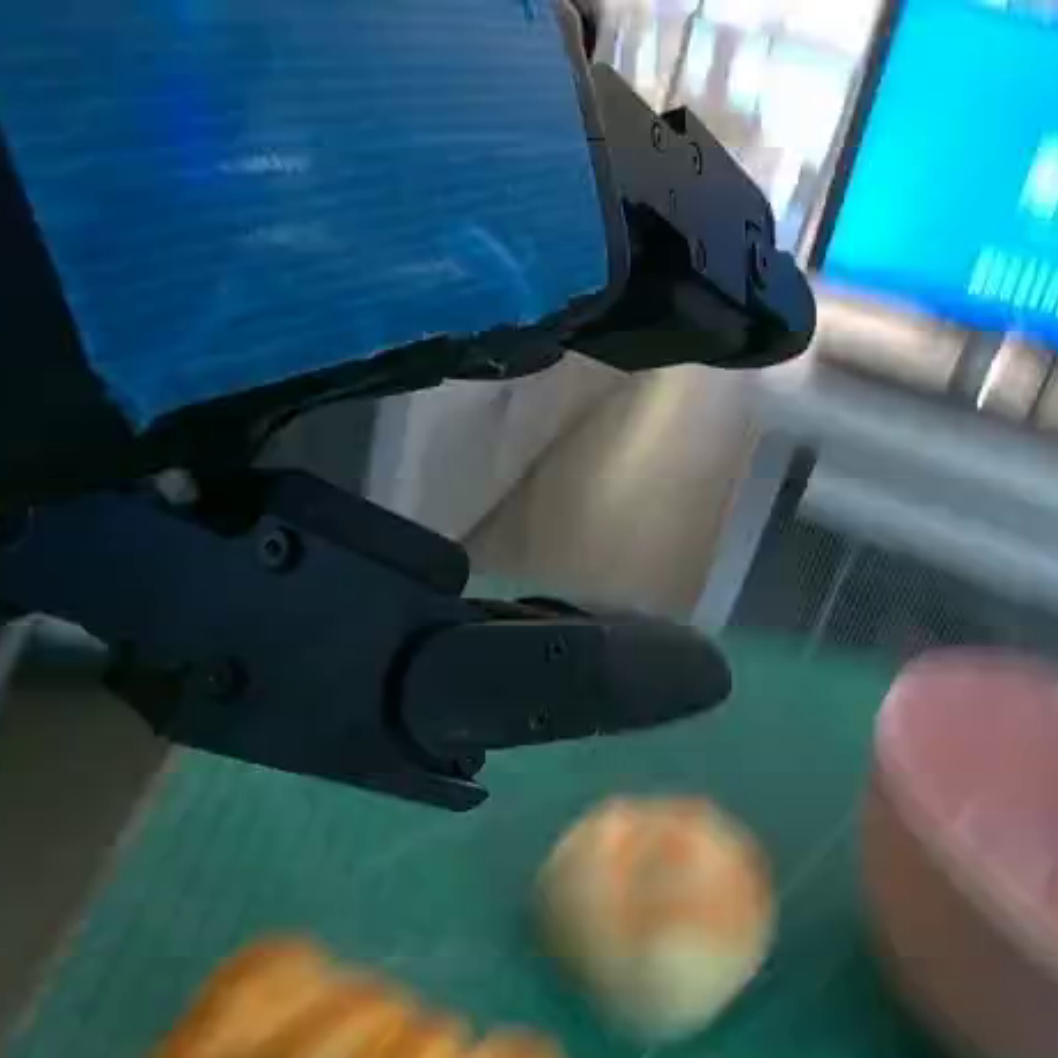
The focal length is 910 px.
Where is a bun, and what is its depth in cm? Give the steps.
Pixel: (656, 909)
Endpoints: (573, 822), (741, 989)
Size in the image = sqrt((741 - 573)**2 + (989 - 822)**2) = 237 px
Real size ~ 7.7 cm
Distance from the camera = focal length * real size / size in the image = 910 * 7.7 / 237 = 29.6 cm
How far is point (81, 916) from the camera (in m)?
0.264
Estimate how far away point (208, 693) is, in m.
0.078
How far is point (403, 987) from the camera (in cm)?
27.5
